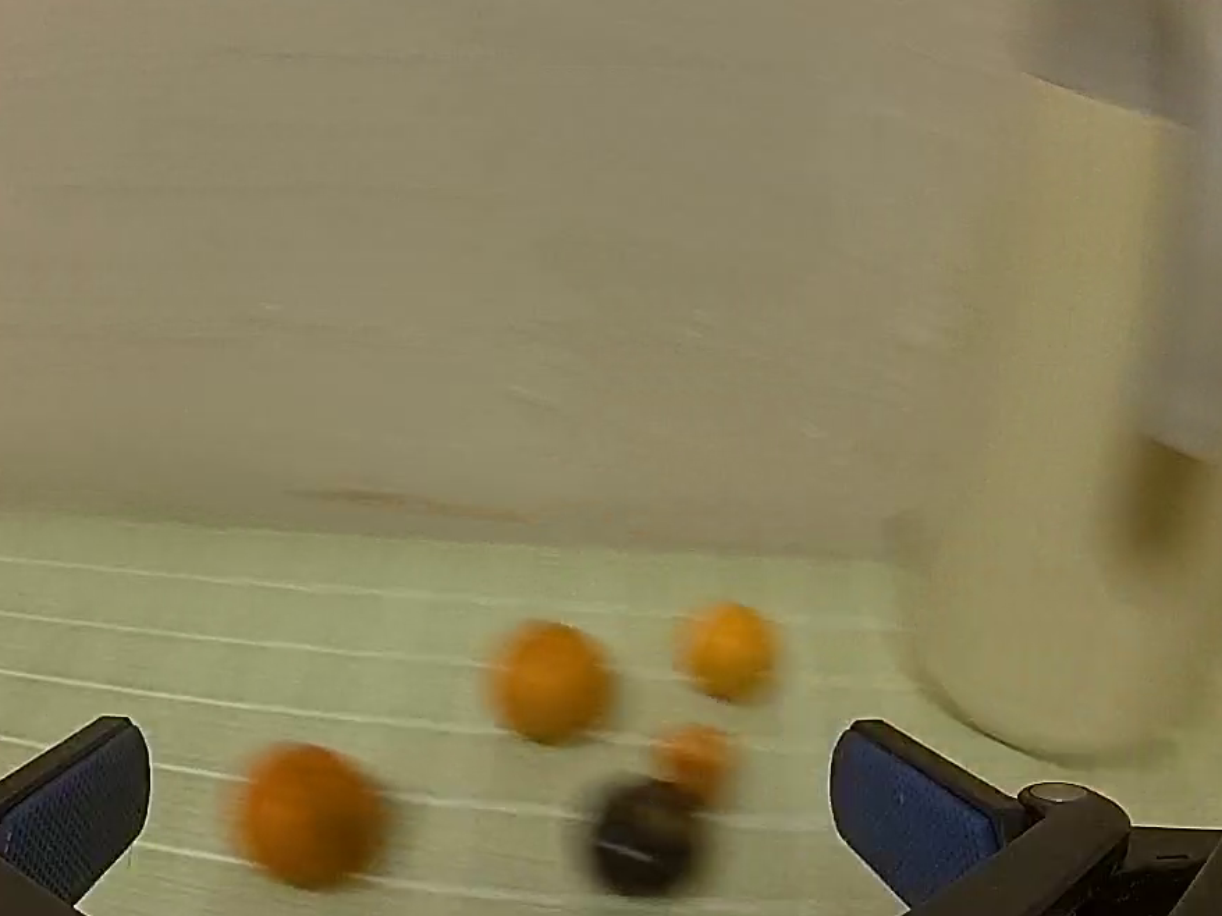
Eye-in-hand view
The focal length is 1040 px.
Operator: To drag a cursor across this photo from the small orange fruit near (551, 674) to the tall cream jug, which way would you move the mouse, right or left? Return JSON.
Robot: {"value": "right"}
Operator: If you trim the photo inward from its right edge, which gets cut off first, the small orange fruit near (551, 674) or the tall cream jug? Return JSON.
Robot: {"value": "the tall cream jug"}
